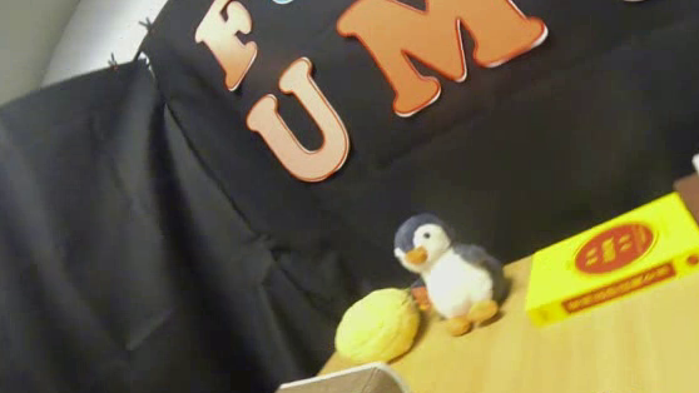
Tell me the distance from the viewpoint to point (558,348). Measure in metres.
~0.426 metres

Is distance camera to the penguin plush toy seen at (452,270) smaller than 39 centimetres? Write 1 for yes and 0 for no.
0

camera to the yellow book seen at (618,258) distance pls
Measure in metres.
~0.453 metres

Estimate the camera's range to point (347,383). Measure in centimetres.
~37.5 centimetres

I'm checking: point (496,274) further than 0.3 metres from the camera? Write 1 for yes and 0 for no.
1

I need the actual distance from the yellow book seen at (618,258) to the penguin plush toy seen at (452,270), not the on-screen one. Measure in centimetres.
~26.1 centimetres

